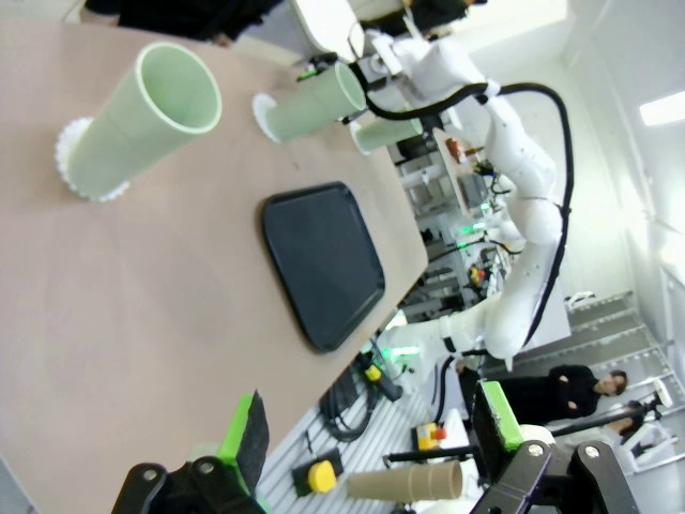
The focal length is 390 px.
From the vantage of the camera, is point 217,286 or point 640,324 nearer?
point 217,286

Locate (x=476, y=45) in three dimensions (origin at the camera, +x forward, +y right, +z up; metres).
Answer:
(3.252, 1.320, 2.124)

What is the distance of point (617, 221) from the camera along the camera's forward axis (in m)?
4.10

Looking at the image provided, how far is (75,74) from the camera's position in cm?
33.4

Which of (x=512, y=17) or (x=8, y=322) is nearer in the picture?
(x=8, y=322)

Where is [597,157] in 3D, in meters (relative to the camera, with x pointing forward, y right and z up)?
(4.035, 3.210, 1.313)

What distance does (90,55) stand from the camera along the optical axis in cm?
35.4

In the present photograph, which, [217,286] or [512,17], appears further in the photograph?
[512,17]

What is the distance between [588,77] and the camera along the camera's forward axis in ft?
11.60

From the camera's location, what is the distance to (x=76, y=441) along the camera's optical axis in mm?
256

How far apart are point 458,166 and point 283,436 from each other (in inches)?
85.88

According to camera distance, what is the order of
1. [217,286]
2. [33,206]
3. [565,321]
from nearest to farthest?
[33,206] → [217,286] → [565,321]

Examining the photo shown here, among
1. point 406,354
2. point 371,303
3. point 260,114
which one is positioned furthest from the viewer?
point 406,354

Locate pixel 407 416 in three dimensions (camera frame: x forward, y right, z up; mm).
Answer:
(1110, 198, -464)

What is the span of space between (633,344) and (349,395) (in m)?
4.28

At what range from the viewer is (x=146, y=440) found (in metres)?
0.32

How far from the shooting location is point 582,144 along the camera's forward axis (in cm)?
407.6

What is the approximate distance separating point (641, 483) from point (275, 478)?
284.0cm

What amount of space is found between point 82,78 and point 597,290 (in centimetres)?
547.6

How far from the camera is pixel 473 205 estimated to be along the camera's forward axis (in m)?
2.30

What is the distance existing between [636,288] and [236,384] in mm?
5253

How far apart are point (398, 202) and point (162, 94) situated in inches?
34.92

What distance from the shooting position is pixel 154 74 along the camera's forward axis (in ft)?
0.94
